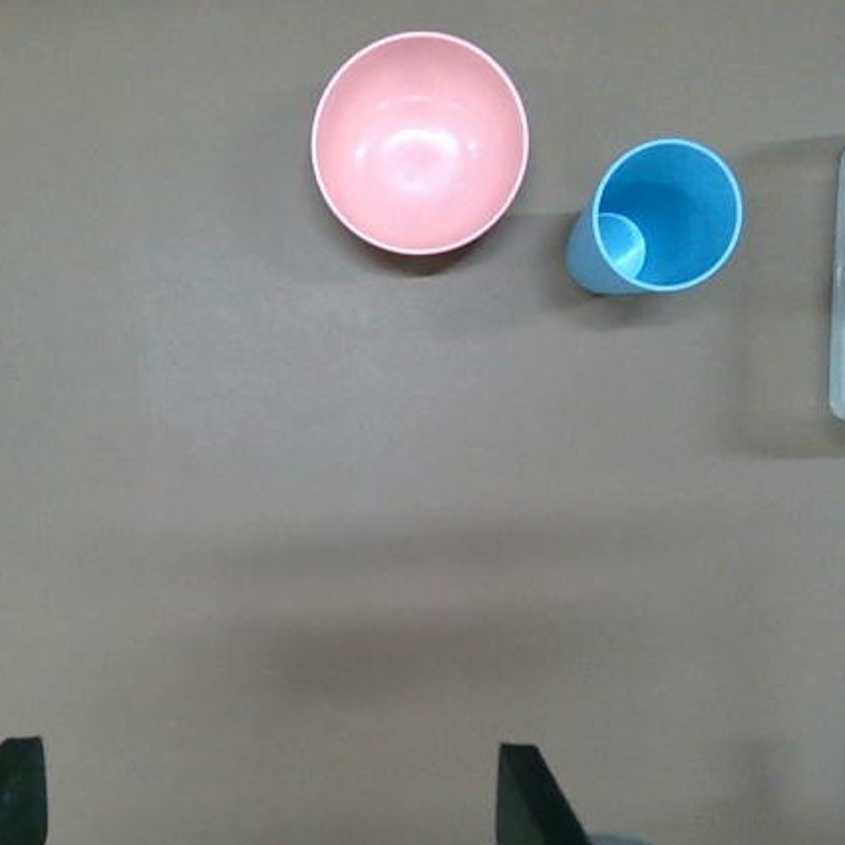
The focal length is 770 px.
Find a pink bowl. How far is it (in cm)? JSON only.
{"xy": [418, 134], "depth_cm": 51.6}
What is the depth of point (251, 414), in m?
0.55
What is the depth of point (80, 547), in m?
0.56
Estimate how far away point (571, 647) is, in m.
0.56
